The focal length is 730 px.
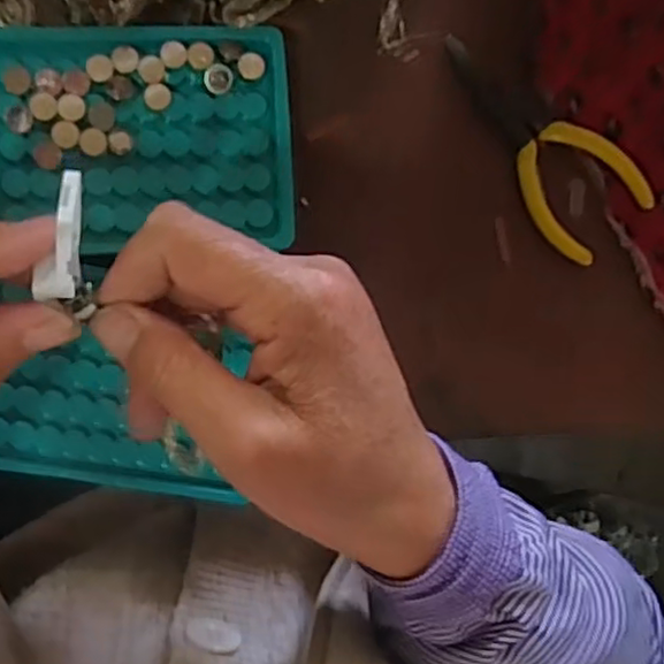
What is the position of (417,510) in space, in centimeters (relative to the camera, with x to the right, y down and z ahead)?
(2.4, 5.4, 22.1)

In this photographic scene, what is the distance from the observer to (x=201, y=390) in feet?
0.667

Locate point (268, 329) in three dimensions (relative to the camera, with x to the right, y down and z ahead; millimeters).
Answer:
(-18, 0, 200)

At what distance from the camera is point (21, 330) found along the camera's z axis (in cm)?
19.9

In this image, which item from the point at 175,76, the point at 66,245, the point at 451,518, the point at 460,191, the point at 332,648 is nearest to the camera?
the point at 66,245

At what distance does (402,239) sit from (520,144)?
7.1 centimetres

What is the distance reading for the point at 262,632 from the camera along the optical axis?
32.0cm

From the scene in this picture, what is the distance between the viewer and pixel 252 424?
0.199 metres

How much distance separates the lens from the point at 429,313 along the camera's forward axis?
1.233 ft

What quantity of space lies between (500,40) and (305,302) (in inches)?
9.29

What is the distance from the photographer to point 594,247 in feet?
1.272

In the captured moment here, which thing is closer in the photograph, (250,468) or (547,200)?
(250,468)

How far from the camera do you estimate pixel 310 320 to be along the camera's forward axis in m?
0.201

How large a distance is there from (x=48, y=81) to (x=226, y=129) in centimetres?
7.7

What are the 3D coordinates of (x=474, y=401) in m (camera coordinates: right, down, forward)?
(0.068, 0.036, 0.379)

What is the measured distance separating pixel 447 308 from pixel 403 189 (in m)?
0.062

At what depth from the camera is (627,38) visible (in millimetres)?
397

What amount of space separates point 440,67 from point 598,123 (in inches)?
3.17

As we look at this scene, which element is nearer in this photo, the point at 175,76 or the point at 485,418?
the point at 175,76

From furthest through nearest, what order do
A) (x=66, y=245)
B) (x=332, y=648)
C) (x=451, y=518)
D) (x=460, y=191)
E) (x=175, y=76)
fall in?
(x=460, y=191) > (x=175, y=76) > (x=332, y=648) > (x=451, y=518) > (x=66, y=245)

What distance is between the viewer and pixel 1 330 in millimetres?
197

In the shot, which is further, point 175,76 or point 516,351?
point 516,351

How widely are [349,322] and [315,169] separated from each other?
16.5 centimetres
